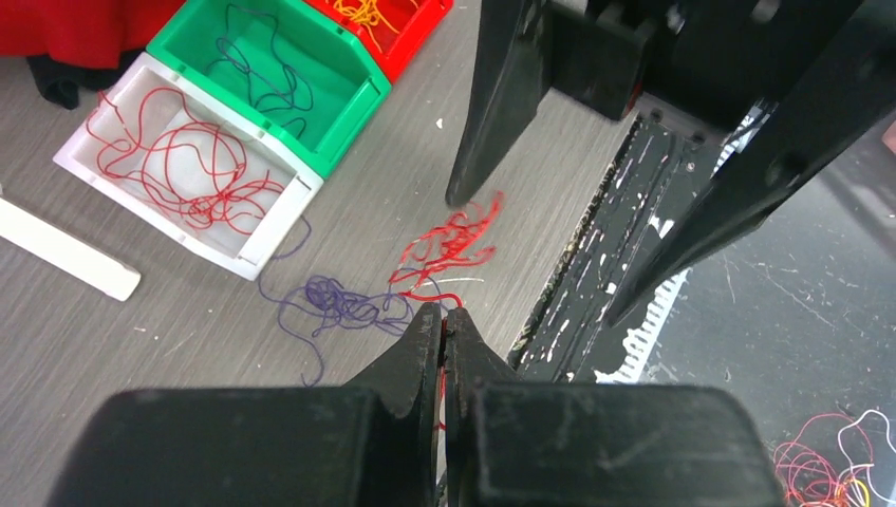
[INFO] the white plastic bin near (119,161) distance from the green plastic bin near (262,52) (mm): 179
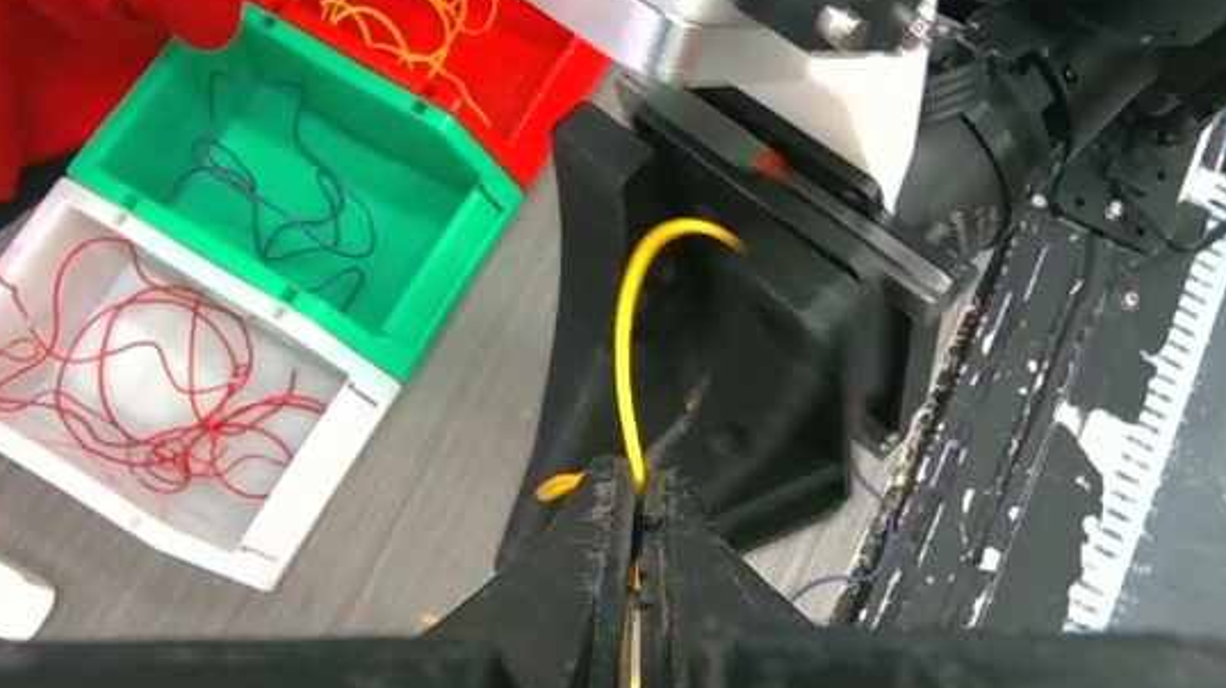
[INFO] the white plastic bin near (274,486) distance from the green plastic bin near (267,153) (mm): 187
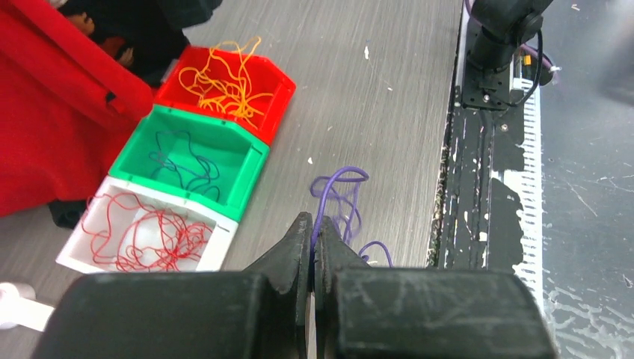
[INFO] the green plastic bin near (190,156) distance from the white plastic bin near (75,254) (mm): 203
